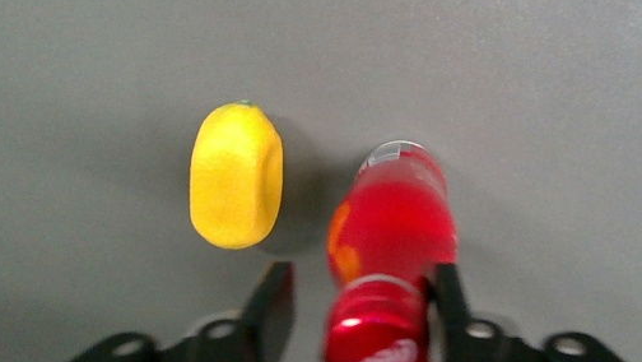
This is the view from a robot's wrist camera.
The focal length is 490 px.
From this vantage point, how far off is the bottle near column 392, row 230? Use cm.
15.9 cm
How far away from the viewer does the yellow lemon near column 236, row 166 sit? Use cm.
24.2 cm
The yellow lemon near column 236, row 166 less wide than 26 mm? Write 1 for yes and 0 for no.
0
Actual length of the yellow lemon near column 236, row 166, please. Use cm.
7.5 cm
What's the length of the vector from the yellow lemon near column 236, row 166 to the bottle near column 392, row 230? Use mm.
113 mm
